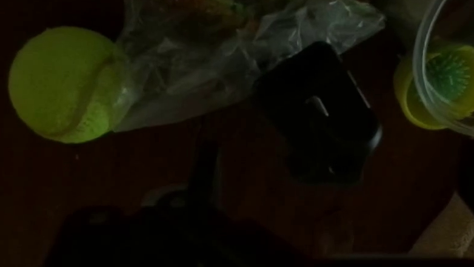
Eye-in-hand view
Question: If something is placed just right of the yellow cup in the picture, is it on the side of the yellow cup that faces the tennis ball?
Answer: no

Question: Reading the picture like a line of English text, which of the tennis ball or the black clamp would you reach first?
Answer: the tennis ball

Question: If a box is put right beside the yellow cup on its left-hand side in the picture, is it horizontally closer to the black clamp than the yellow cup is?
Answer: yes

